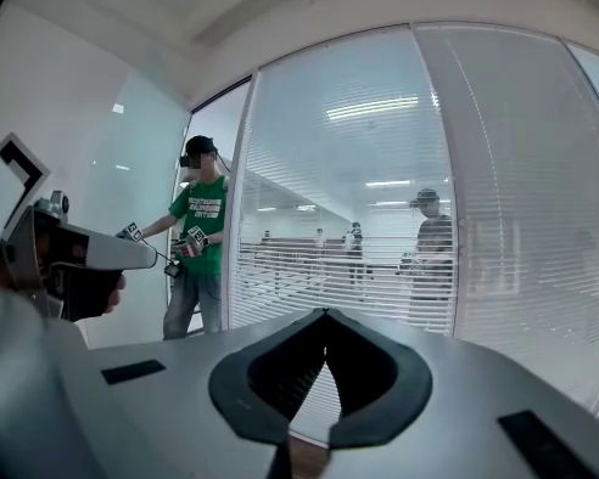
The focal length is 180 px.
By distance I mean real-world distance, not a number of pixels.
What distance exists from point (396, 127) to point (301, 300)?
0.800 meters

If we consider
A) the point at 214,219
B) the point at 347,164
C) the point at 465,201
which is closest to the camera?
the point at 465,201

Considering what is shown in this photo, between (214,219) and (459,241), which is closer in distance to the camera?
(459,241)

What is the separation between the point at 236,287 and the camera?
3.125ft

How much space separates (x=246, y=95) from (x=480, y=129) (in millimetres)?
1262

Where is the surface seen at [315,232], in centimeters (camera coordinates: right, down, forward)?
(6.5, -2.6, 73.3)

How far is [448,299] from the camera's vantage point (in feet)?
1.609

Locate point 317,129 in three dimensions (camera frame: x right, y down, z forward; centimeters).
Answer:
(7.0, -49.1, 72.9)

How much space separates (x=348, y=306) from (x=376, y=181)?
48.0 cm

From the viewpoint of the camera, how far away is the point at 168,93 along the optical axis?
114.0 cm

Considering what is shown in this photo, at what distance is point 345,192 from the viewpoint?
0.672 meters

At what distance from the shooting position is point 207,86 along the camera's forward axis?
119.6 centimetres

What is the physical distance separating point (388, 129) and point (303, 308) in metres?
0.801

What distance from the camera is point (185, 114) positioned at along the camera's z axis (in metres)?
1.311

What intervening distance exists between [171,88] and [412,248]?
2122mm

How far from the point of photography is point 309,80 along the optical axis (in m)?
0.748

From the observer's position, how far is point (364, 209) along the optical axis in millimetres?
637

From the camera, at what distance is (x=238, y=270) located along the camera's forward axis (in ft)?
3.108

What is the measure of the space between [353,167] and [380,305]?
530 mm

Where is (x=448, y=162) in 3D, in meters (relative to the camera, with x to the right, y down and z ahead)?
(0.514, -0.259, 0.477)

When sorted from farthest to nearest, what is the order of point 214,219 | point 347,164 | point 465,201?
point 214,219, point 347,164, point 465,201
